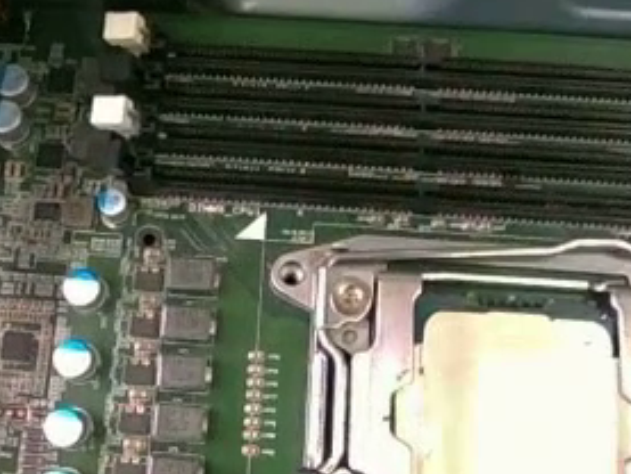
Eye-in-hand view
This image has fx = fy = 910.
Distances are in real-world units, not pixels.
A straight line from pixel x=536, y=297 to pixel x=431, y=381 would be 31 mm long.
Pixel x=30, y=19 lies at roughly 214 mm from the camera.
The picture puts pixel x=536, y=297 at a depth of 203 mm.
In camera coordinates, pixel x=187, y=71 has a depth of 210 mm.
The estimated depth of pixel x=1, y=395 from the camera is 192 mm.
